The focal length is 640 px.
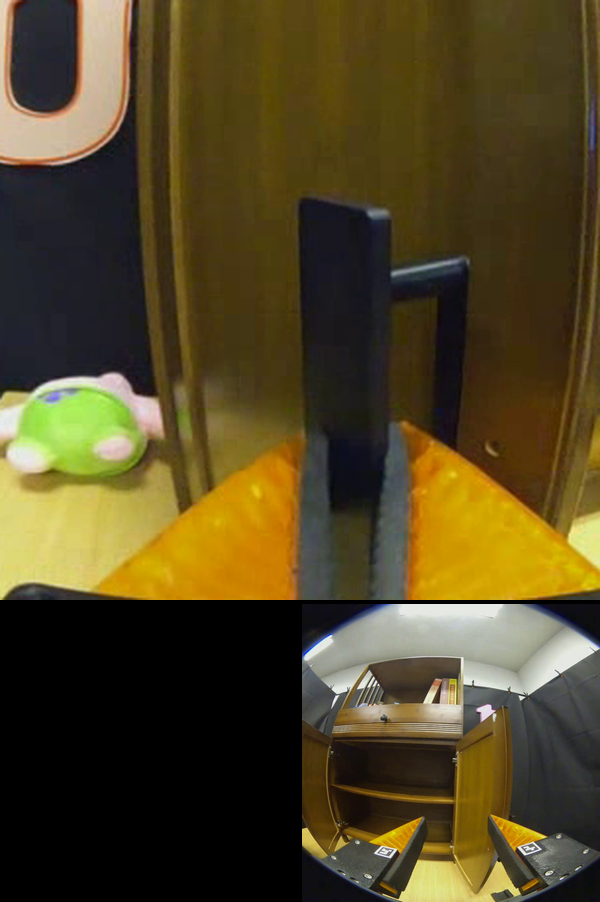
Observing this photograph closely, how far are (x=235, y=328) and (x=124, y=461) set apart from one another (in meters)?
0.386

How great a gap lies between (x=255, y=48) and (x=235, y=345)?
166mm

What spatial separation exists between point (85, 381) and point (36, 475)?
13.8cm

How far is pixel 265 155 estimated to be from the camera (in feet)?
0.825

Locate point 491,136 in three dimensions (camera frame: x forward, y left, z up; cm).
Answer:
(13.3, -4.4, 4.1)

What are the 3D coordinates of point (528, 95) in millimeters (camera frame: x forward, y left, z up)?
(120, -49, 48)

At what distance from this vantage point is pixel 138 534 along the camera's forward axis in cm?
54.7

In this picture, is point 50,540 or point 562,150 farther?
point 50,540

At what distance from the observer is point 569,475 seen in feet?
0.446

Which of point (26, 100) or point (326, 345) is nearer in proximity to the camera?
point (326, 345)

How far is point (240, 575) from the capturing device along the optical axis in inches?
3.57

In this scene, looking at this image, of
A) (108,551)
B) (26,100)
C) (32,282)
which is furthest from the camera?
(32,282)

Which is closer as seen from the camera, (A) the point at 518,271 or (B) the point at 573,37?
(B) the point at 573,37

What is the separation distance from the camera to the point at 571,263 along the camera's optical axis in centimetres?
12.0

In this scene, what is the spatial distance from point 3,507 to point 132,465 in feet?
0.500

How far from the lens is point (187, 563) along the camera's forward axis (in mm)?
94

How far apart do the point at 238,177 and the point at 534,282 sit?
18.1cm

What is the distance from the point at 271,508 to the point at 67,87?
0.778 metres

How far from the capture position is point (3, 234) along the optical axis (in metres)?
0.818

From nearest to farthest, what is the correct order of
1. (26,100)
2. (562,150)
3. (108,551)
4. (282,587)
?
(282,587), (562,150), (108,551), (26,100)

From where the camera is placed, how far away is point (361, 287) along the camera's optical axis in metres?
0.118

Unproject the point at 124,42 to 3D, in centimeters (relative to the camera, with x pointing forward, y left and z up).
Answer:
(72.0, 23.4, 36.3)

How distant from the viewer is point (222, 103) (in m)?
0.283
